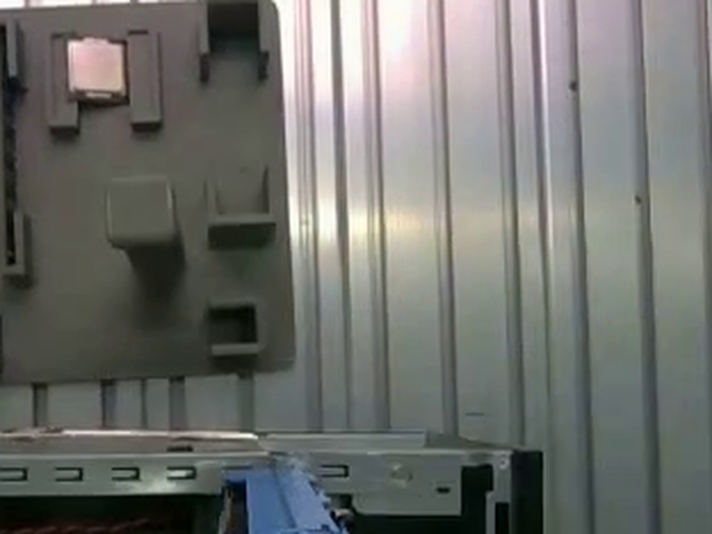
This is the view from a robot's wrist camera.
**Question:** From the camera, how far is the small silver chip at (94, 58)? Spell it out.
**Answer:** Fifty-two centimetres

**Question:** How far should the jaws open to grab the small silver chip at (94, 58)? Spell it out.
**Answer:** Three centimetres

